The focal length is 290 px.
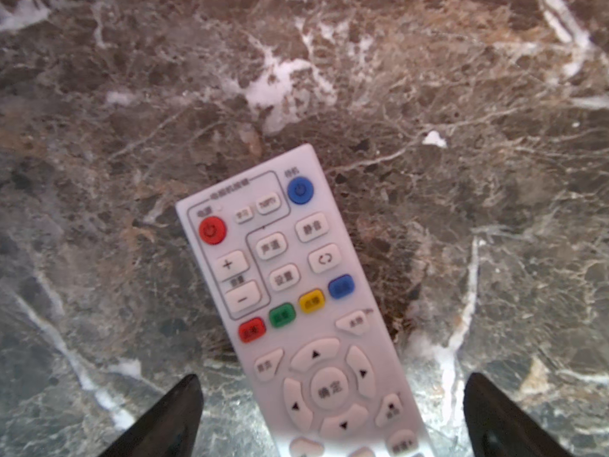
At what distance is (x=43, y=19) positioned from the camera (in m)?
0.11

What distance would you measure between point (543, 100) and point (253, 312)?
0.14 m

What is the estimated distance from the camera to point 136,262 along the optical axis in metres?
0.12

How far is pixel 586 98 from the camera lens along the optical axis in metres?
0.11

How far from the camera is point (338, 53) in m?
0.11

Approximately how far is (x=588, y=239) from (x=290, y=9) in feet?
0.48

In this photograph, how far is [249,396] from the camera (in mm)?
117

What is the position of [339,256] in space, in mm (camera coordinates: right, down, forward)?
(12, 9, 96)

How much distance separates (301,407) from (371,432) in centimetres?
2.5

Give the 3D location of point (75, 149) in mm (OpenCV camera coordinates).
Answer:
(-83, -27, 113)

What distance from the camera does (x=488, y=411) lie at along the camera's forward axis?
80 mm

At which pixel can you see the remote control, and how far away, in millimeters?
(301, 296), 98 millimeters

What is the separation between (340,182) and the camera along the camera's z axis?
11.2 cm

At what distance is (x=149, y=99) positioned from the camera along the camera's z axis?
11.1 cm

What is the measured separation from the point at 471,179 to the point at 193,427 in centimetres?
12.9
